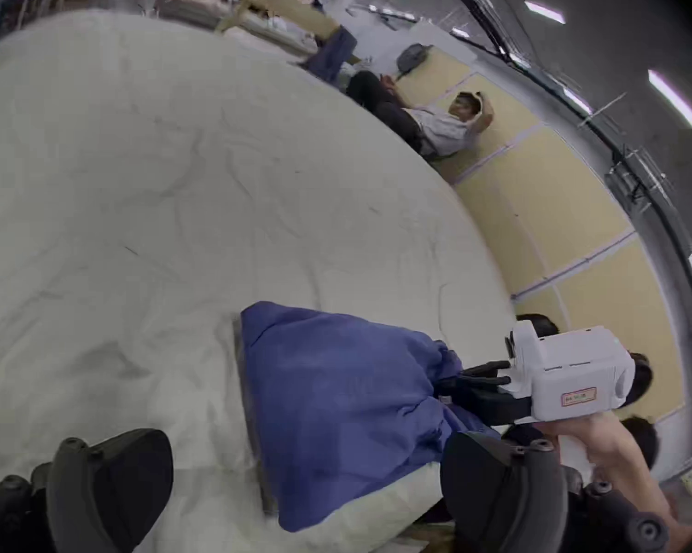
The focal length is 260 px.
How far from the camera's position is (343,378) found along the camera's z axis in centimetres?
16.1

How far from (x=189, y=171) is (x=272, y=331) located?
7.11 inches

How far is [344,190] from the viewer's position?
398mm

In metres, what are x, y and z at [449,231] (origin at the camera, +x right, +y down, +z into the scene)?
(0.316, -0.142, 0.766)

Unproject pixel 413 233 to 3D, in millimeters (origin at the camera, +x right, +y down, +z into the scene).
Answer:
(138, -89, 521)

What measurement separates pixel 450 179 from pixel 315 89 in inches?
60.87

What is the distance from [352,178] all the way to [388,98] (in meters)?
1.301

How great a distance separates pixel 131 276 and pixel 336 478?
0.184m

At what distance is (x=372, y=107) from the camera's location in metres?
1.399

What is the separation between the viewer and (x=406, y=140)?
1364 millimetres

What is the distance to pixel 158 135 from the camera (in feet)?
0.669

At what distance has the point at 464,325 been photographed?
0.506 meters

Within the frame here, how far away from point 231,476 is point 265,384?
0.067 m

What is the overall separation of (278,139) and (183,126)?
0.484 ft

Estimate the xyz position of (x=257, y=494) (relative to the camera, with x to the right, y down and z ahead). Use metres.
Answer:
(-0.054, 0.142, 0.123)

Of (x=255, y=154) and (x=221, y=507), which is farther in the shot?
(x=255, y=154)

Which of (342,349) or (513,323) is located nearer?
(342,349)

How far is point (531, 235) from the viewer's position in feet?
4.595

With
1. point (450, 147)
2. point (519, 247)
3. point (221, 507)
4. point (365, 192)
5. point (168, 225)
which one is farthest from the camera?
point (450, 147)

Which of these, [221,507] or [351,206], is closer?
[221,507]

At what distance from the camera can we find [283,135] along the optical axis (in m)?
0.367

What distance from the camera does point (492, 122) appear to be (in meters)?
1.707

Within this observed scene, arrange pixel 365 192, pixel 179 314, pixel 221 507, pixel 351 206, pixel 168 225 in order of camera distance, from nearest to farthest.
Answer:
pixel 221 507, pixel 179 314, pixel 168 225, pixel 351 206, pixel 365 192
